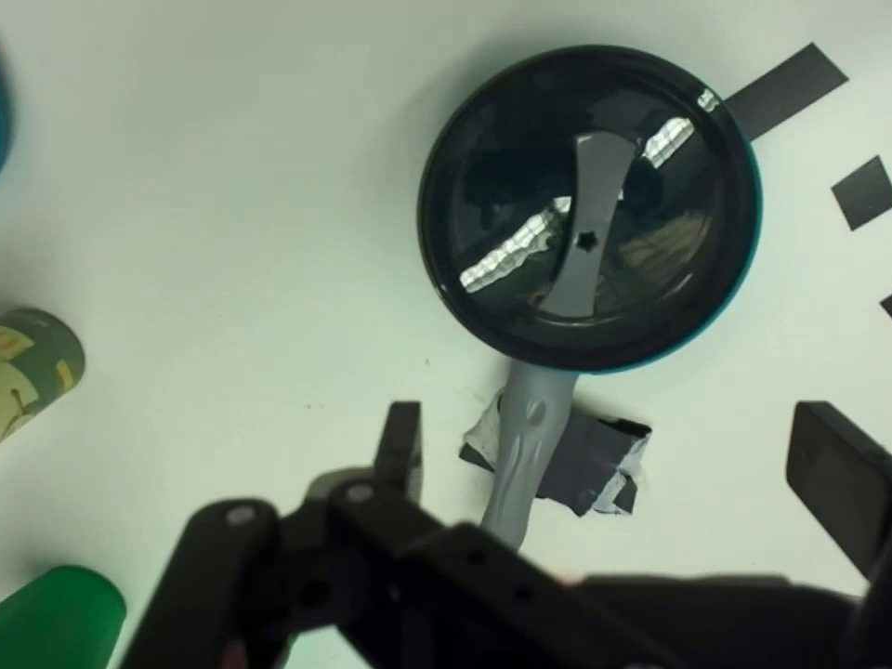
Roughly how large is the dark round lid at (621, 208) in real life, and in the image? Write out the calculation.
Physical span ~ 11.3 cm
Edges: (419, 208), (758, 208)
Span in pixels = 758 - 419 = 339 px
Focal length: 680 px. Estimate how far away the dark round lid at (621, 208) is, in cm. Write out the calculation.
Distance from the camera = focal length * physical span / span in pixels = 680 * 11.3 / 339 = 22.7 cm
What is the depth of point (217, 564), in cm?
9.7
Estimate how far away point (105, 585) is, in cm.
36.6
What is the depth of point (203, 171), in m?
0.268
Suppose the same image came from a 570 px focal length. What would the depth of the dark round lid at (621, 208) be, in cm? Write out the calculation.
Distance from the camera = focal length * physical span / span in pixels = 570 * 11.3 / 339 = 19.0 cm
